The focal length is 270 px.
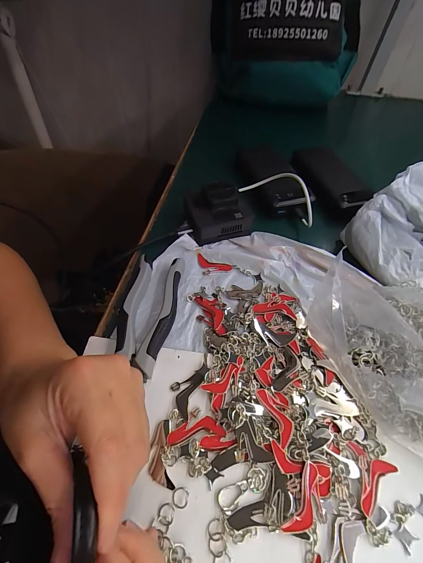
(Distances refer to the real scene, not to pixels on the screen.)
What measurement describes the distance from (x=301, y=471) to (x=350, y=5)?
0.716 metres

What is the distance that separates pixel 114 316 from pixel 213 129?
59.1 cm

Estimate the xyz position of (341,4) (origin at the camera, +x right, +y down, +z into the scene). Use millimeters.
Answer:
(228, -487, 476)

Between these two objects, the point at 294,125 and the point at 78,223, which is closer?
the point at 294,125

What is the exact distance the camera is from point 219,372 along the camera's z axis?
0.250 m

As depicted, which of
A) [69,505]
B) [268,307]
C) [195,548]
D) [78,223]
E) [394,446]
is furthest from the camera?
[78,223]

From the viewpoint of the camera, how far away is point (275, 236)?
0.350 m

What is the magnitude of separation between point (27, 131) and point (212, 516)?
4.284ft

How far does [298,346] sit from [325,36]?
0.564 metres

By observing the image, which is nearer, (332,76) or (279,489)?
(279,489)

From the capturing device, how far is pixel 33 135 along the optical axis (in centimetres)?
102.1

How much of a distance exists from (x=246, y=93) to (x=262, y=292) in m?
0.493

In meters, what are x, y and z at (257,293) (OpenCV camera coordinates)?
(0.053, 0.014, 0.310)

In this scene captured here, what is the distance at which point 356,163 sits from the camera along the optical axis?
0.843m

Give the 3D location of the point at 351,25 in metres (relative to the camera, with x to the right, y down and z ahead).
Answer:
(0.259, -0.474, 0.501)

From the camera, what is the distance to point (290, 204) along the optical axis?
38.2 cm

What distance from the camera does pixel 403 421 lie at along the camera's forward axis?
0.752ft

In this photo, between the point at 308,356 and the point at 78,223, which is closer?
the point at 308,356

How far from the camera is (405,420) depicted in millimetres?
229

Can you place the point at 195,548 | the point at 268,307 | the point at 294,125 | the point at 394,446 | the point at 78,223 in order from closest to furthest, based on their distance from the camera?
the point at 195,548, the point at 394,446, the point at 268,307, the point at 294,125, the point at 78,223

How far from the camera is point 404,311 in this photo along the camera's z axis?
0.266m

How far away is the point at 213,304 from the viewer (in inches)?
11.70

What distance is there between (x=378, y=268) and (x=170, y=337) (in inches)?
9.63
